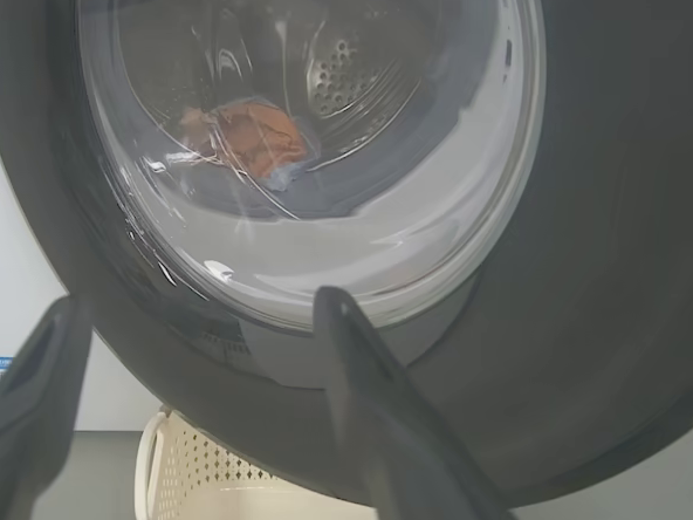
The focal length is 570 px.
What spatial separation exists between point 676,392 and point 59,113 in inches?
16.62

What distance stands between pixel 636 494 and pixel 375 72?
572 mm

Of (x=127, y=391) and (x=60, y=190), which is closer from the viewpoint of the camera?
(x=60, y=190)

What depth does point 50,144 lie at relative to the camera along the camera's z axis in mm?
420

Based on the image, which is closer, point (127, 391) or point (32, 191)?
point (32, 191)

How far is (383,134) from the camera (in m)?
0.546

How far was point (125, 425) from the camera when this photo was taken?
24.51 inches

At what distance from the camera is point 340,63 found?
20.68 inches

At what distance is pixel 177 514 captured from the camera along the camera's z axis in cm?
56.6

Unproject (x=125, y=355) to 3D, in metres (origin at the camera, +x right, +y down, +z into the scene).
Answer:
(-0.172, 0.077, 0.428)

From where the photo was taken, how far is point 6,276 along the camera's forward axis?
49.5cm

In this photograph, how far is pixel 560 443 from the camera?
0.279 m

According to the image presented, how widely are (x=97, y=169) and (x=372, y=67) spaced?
10.22 inches

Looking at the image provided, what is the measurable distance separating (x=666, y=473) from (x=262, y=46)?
2.261ft

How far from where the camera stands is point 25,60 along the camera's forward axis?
38.1cm

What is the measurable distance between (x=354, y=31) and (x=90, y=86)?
232mm

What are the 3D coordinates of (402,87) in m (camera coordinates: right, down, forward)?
(0.048, -0.154, 0.527)

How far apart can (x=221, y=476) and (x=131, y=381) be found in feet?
0.474

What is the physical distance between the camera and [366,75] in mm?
528

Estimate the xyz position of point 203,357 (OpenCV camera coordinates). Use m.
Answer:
(-0.112, 0.078, 0.440)
